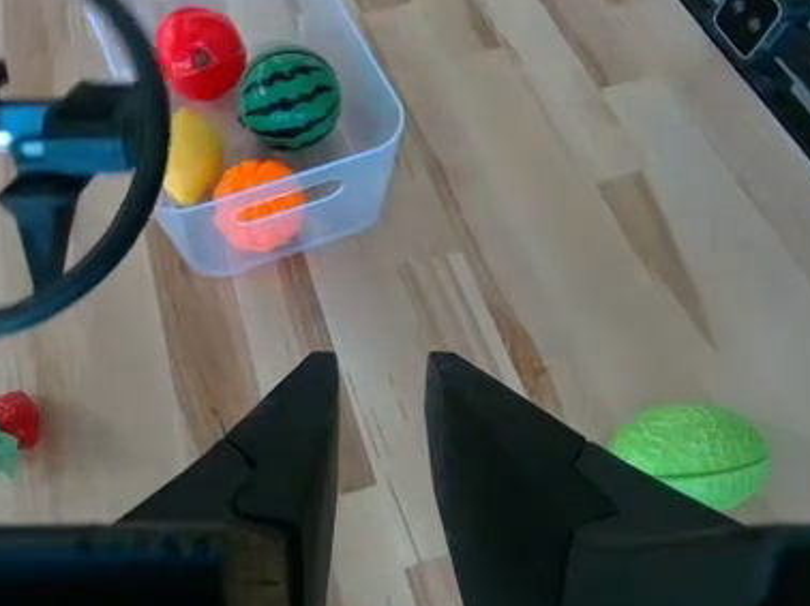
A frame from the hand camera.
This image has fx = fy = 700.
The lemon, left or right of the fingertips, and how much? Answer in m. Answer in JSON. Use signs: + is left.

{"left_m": 0.089}

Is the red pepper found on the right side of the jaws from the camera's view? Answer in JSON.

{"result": false}

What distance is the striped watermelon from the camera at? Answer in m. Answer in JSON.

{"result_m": 0.399}

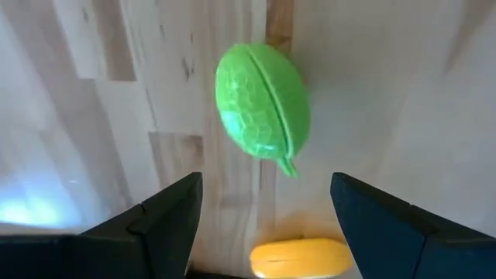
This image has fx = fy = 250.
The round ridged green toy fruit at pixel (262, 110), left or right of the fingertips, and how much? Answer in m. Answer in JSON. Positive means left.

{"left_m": 0.004}

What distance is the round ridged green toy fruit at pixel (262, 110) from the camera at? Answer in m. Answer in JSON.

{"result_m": 0.122}

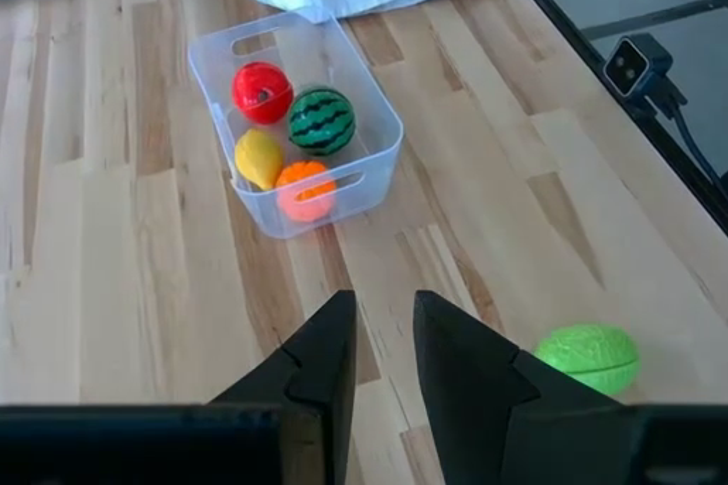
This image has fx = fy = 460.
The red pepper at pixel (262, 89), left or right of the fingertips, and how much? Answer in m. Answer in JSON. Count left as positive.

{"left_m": 0.096}

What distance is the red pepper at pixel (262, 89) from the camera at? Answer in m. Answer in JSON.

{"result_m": 0.432}

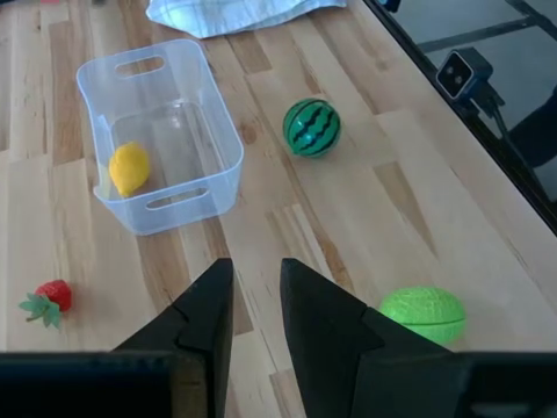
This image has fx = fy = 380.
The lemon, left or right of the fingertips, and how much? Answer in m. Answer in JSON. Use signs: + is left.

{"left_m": 0.117}

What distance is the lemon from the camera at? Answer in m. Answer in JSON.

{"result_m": 0.393}

